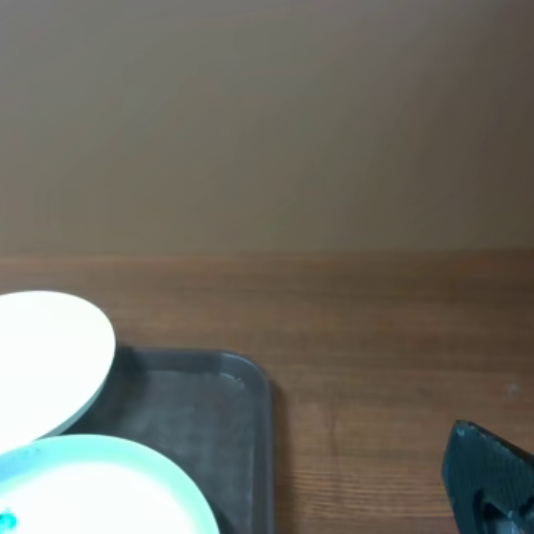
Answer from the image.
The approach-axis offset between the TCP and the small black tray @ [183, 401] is 22.6 cm.
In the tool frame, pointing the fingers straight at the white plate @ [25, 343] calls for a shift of 17.1 cm left and 17.2 cm down.
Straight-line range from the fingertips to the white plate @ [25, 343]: 37.9 cm.
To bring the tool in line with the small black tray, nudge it left.
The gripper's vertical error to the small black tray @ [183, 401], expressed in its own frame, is 18.2 cm down.
